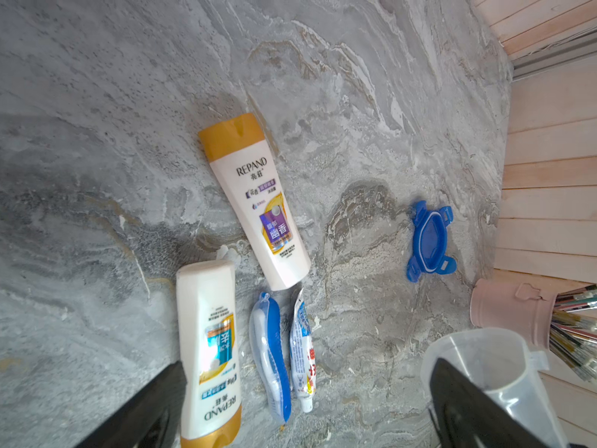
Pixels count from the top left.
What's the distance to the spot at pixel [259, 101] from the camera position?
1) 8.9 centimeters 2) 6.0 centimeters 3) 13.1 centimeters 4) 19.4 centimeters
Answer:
4)
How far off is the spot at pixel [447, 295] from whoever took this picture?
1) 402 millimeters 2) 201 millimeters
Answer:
1)
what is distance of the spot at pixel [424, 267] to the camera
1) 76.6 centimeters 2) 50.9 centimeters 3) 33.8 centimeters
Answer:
3)
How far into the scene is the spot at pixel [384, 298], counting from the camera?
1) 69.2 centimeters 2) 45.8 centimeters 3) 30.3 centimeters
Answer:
3)
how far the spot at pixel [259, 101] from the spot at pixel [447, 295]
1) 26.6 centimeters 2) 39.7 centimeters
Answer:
2)
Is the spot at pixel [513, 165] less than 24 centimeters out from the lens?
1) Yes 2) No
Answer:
2)
